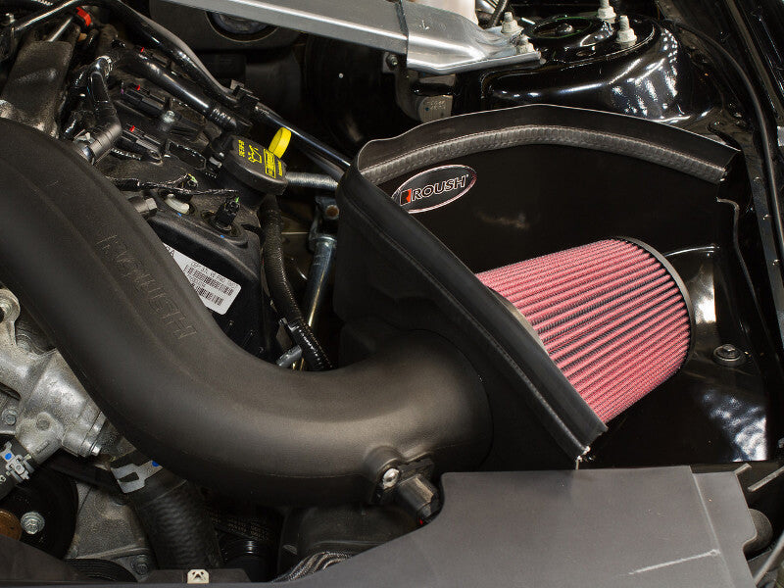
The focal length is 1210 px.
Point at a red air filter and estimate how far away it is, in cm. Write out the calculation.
Pixel: (604, 318)
Endpoints: (519, 263), (678, 367)
Span in the image = √((678 − 519)² + (367 − 263)²) = 190 px
True span ≈ 16.8 cm
Depth = focal length × true span / span in the image = 1210 × 16.8 / 190 = 107.0 cm
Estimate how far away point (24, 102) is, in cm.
117.1
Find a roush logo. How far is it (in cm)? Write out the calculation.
Pixel: (434, 188)
Endpoints: (395, 201), (475, 173)
Span in the image = √((475 − 395)² + (201 − 173)²) = 85 px
True span ≈ 8.1 cm
Depth = focal length × true span / span in the image = 1210 × 8.1 / 85 = 115.3 cm
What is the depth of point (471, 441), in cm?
93.7
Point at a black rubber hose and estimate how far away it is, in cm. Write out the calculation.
Pixel: (284, 287)
Endpoints: (265, 197), (314, 369)
Span in the image = √((314 − 265)² + (369 − 197)²) = 179 px
True span ≈ 18.8 cm
Depth = focal length × true span / span in the image = 1210 × 18.8 / 179 = 127.1 cm
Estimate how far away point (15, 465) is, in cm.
102.5
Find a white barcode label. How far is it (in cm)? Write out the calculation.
Pixel: (207, 282)
Endpoints: (164, 243), (230, 304)
Span in the image = √((230 − 164)² + (304 − 243)²) = 90 px
True span ≈ 8.7 cm
Depth = focal length × true span / span in the image = 1210 × 8.7 / 90 = 117.0 cm
